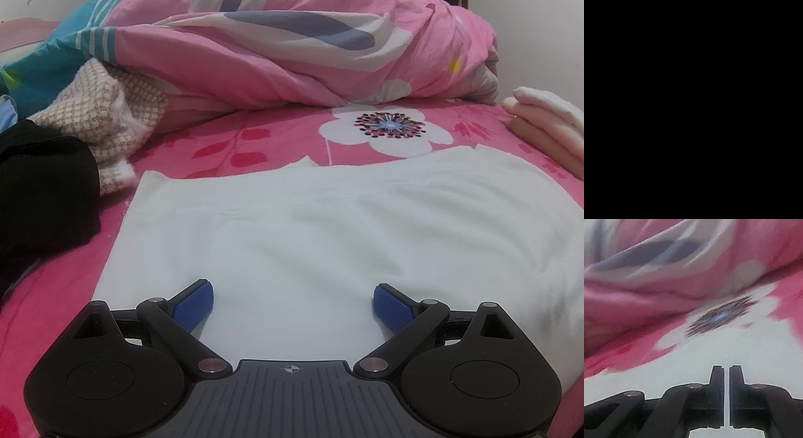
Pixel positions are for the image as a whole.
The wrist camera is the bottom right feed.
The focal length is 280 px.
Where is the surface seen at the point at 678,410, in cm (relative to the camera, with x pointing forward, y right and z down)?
(8.2, -0.5, 2.4)

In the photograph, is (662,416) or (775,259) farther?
(775,259)

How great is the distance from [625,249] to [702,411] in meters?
0.610

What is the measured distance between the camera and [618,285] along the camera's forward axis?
25.00 inches

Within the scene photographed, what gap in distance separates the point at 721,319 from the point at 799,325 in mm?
187

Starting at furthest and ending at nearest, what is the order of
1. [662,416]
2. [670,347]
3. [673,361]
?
[670,347] > [673,361] > [662,416]

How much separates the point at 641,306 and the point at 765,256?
0.295 metres

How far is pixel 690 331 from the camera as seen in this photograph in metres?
0.549

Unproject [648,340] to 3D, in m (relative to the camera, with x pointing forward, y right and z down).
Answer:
(0.615, -0.096, 0.026)

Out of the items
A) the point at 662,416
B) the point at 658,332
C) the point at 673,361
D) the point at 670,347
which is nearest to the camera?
the point at 662,416

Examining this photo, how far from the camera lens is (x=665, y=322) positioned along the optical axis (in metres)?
0.672

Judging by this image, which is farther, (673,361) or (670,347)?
(670,347)

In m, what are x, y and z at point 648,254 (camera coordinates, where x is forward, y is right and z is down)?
(0.602, -0.099, -0.157)

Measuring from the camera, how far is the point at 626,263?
2.017 ft

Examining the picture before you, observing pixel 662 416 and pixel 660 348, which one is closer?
pixel 662 416

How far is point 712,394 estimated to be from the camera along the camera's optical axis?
0.099 m

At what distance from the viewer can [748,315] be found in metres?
0.481

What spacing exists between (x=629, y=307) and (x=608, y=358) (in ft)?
0.406

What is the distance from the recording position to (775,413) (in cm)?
7.7

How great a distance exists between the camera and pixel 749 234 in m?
0.560

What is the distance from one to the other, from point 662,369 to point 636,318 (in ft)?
1.050

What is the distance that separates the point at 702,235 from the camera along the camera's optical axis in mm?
573

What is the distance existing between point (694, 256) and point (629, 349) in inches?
9.52
